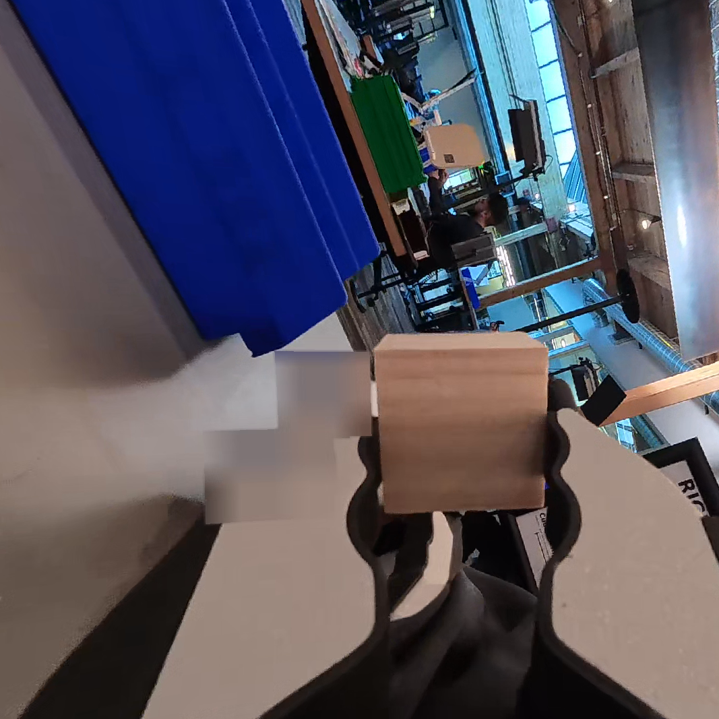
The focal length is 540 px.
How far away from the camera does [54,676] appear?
70mm

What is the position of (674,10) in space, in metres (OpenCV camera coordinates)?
(2.056, -2.167, 3.541)

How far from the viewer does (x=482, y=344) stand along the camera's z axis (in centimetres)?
12.2

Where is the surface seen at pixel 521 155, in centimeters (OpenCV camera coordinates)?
(79.7, -91.3, 262.2)

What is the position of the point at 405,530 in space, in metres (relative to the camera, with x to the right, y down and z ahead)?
(0.026, 0.087, 0.258)

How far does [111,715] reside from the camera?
0.06 meters

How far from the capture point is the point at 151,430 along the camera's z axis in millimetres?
303

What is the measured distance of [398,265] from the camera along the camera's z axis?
1.91 meters

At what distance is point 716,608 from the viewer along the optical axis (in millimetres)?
61

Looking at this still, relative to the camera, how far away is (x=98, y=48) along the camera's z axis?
1.134ft

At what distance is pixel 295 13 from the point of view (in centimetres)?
348.3

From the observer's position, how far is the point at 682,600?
0.208 ft
